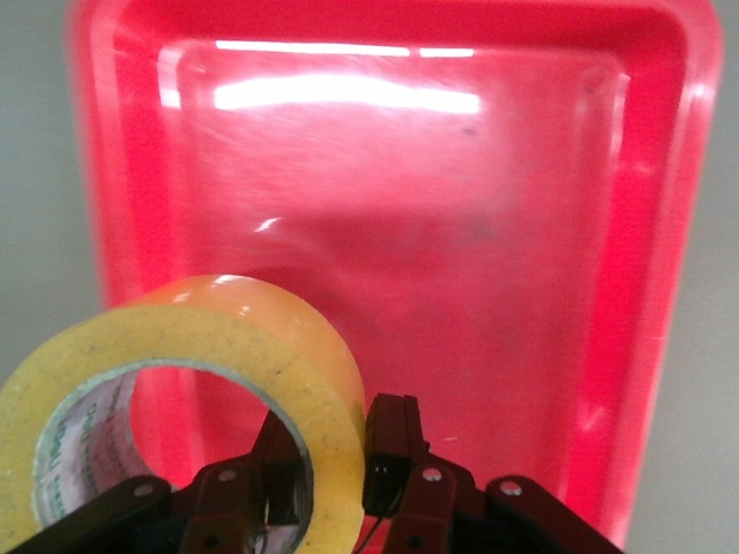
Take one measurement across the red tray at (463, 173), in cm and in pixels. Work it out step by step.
True span ≈ 26.7 cm
Edge pixels: (102, 271), (677, 271)
Apparent span = 677 - 102 = 575 px
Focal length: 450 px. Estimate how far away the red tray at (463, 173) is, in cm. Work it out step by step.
Distance from the camera = focal length * true span / apparent span = 450 * 26.7 / 575 = 20.9 cm
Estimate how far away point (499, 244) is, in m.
0.232
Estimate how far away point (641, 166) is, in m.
0.212
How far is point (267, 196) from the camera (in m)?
0.221
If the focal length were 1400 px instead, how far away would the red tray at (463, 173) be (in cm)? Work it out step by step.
Distance from the camera = focal length * true span / apparent span = 1400 * 26.7 / 575 = 65.0 cm
